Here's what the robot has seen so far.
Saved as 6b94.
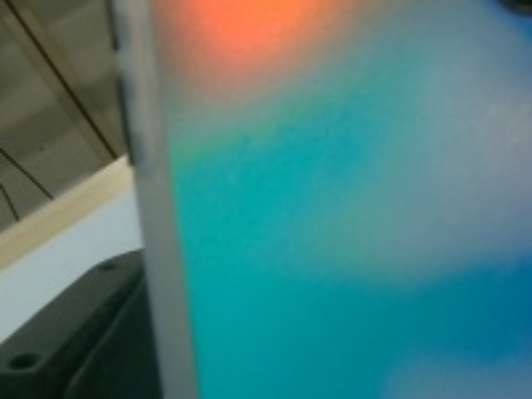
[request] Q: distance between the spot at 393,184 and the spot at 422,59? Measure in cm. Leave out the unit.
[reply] 1.8
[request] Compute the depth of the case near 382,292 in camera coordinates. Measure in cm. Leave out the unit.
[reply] 8.1
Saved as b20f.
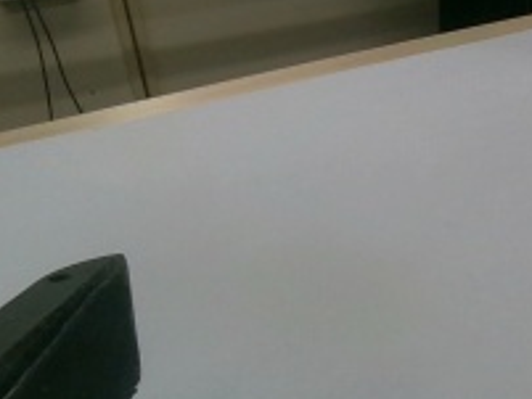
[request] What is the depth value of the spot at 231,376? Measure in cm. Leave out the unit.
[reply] 20.5
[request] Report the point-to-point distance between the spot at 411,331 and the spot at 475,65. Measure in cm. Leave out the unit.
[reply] 32.4
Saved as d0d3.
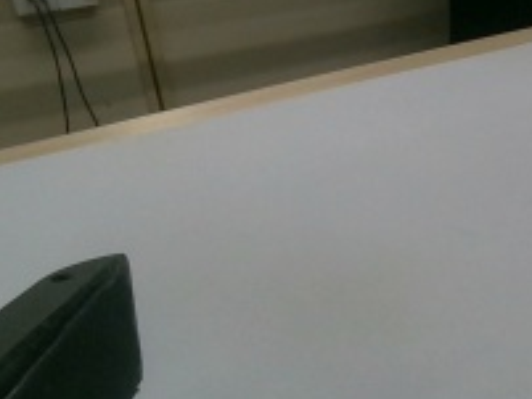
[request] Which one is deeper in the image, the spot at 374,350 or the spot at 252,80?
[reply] spot at 252,80
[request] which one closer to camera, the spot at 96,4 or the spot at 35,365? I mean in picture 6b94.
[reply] spot at 35,365
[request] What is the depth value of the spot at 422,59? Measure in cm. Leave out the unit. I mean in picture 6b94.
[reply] 7.9
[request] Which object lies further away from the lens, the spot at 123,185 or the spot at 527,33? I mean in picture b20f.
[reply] spot at 527,33
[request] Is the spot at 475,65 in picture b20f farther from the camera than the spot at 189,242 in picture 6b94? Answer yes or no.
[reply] Yes.
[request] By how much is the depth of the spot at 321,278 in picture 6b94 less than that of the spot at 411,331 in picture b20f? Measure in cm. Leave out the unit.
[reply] 12.9
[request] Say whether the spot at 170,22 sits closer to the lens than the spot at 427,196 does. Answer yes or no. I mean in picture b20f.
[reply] No.
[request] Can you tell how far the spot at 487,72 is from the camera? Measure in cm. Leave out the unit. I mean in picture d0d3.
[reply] 47.6
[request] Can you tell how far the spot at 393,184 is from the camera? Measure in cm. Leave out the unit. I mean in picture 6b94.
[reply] 8.2
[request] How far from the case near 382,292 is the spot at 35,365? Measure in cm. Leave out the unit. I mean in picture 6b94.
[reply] 4.5
